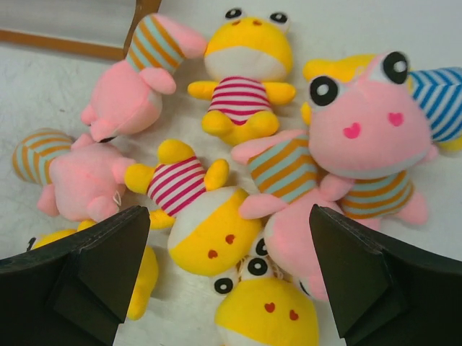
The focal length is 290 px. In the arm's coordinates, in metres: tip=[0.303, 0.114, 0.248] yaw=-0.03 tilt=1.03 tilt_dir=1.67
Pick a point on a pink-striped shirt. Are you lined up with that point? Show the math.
Pink-striped shirt: pixel (240, 96)
Spot straight below the gripper: (256, 211)
Gap right in the image ≈ -0.022 m
Gap up in the image ≈ 0.143 m
Image right, in the arm's axes = (cos(yaw), sin(yaw)) = (cos(-0.03), sin(-0.03)) = (1.000, -0.030)
Image up, in the arm's axes = (-sin(yaw), cos(yaw)) = (0.030, 1.000)
Move = gap right * image right + gap up * image up = -0.022 * (1.000, -0.030) + 0.143 * (0.030, 1.000) = (-0.018, 0.144) m
New position = tip + move = (0.303, 0.114) + (-0.018, 0.144) = (0.285, 0.258) m
Length of the move = sqrt((-0.018)^2 + 0.144^2) = 0.145 m
Lined up (within 0.02 m)? 0.145 >= 0.02, so no
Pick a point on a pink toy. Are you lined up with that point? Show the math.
Pink toy: pixel (125, 102)
Spot straight below the gripper: (256, 211)
Gap right in the image ≈ -0.169 m
Gap up in the image ≈ 0.139 m
Image right, in the arm's axes = (cos(yaw), sin(yaw)) = (cos(-0.03), sin(-0.03)) = (1.000, -0.030)
Image up, in the arm's axes = (-sin(yaw), cos(yaw)) = (0.030, 1.000)
Move = gap right * image right + gap up * image up = -0.169 * (1.000, -0.030) + 0.139 * (0.030, 1.000) = (-0.165, 0.144) m
New position = tip + move = (0.303, 0.114) + (-0.165, 0.144) = (0.138, 0.258) m
Length of the move = sqrt((-0.165)^2 + 0.144^2) = 0.219 m
Lined up (within 0.02 m)? 0.219 >= 0.02, so no
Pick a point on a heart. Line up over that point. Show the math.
Heart: pixel (351, 132)
Spot straight below the gripper: (256, 211)
Gap right in the image ≈ 0.092 m
Gap up in the image ≈ 0.069 m
Image right, in the arm's axes = (cos(yaw), sin(yaw)) = (cos(-0.03), sin(-0.03)) = (1.000, -0.030)
Image up, in the arm's axes = (-sin(yaw), cos(yaw)) = (0.030, 1.000)
Move = gap right * image right + gap up * image up = 0.092 * (1.000, -0.030) + 0.069 * (0.030, 1.000) = (0.094, 0.066) m
New position = tip + move = (0.303, 0.114) + (0.094, 0.066) = (0.397, 0.180) m
Length of the move = sqrt(0.094^2 + 0.066^2) = 0.115 m
Already lined up (within 0.02 m)? 0.115 >= 0.02, so no
